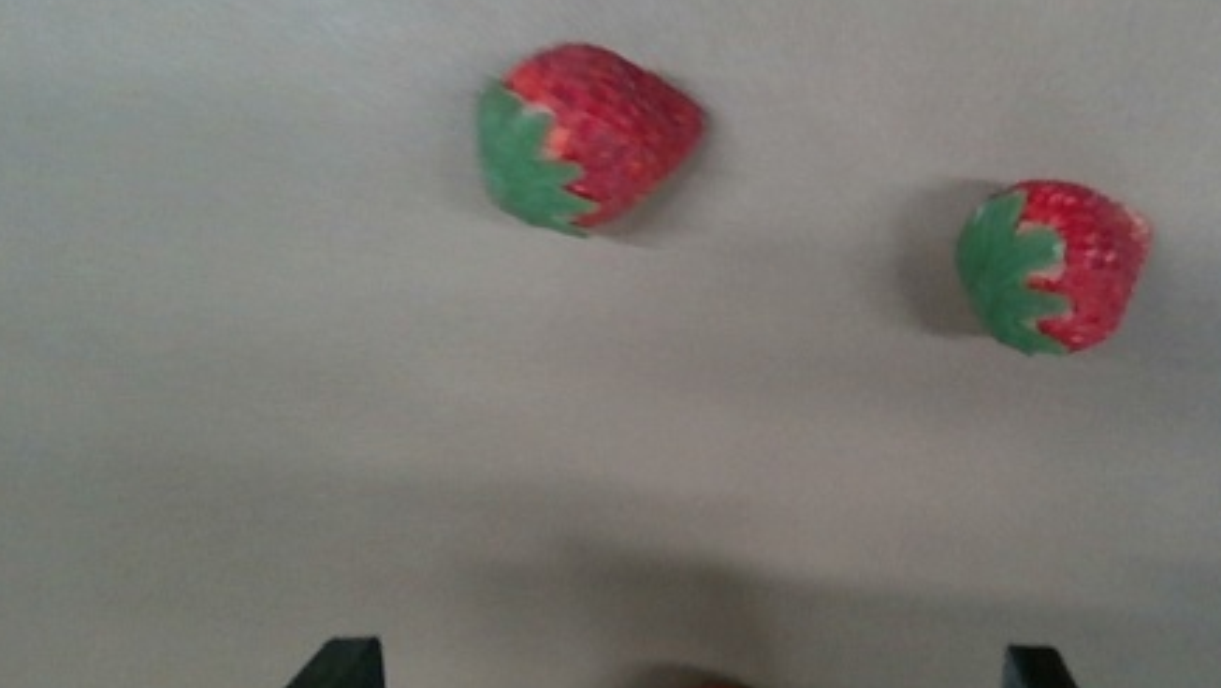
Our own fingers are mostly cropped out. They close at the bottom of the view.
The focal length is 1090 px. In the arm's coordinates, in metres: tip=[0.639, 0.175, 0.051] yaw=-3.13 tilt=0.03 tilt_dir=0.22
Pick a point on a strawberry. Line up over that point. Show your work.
Strawberry: pixel (585, 130)
Spot straight below the gripper: (727, 544)
Error right in the picture: about -0.019 m
Error up in the picture: about 0.081 m
Picture right, in the arm's axes = (cos(yaw), sin(yaw)) = (cos(-3.13), sin(-3.13)) = (-1.000, -0.012)
Picture up, in the arm's axes = (-sin(yaw), cos(yaw)) = (0.012, -1.000)
Move = error right * picture right + error up * picture up = -0.019 * (-1.000, -0.012) + 0.081 * (0.012, -1.000) = (0.020, -0.081) m
New position = tip + move = (0.639, 0.175) + (0.020, -0.081) = (0.659, 0.094) m
Length of the move = sqrt(0.020^2 + (-0.081)^2) = 0.083 m
Lined up before moving (within 0.02 m)? 0.083 >= 0.02, so no
